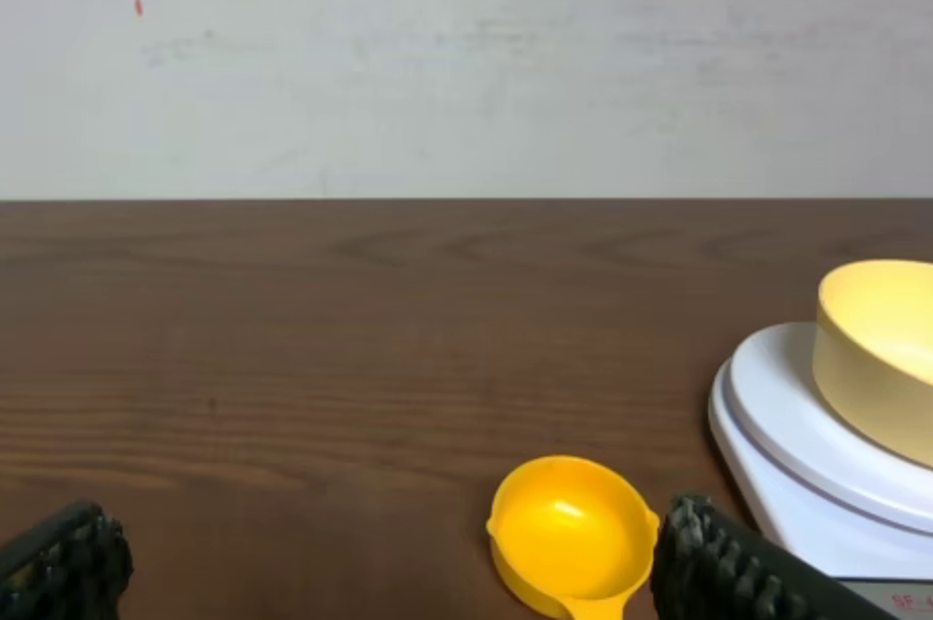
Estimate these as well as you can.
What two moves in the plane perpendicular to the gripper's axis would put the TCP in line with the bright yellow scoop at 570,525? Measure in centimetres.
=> right 7.4 centimetres, then down 13.6 centimetres
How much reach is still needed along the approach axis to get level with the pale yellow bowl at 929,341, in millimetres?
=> approximately 210 millimetres
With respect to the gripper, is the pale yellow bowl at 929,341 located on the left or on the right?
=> right
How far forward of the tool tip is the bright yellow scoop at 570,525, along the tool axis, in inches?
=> approximately 5.7 inches
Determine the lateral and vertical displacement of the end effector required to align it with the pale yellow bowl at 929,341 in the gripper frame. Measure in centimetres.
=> right 25.9 centimetres, then down 8.2 centimetres
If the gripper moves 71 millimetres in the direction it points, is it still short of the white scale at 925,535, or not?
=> yes
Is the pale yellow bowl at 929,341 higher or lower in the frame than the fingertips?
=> higher
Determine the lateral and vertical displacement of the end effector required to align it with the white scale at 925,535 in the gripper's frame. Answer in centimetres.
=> right 21.2 centimetres, then down 12.5 centimetres
